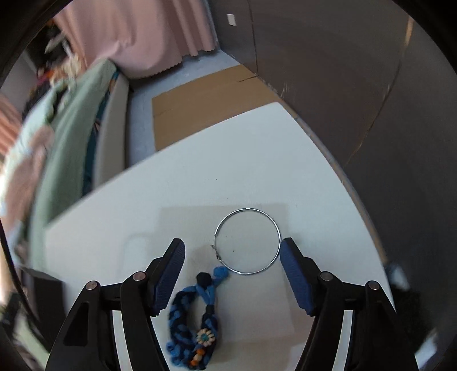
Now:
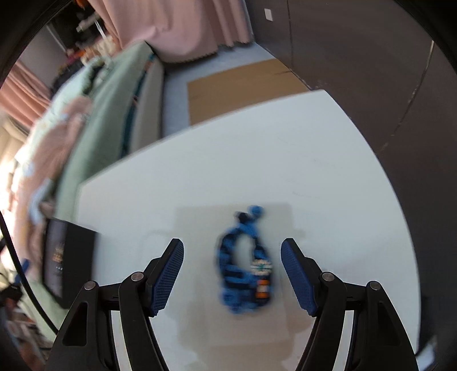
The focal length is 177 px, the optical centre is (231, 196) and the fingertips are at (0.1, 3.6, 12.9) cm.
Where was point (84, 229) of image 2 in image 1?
[50, 281]
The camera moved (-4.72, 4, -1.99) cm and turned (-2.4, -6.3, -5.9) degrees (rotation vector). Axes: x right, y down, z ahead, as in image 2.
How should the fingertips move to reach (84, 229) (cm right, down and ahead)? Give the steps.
In image 1: (50, 281)
Lens distortion: too large to triangulate
Depth ≈ 16.5 cm
Right of the camera ≈ -18.9 cm
Down from the camera ≈ 4.2 cm
Offset = (right, down, depth) − fingertips = (-18.9, 4.2, 16.5) − (0.1, 3.6, 12.9) = (-19.0, 0.6, 3.6) cm
Would the fingertips close on that exact spot? no
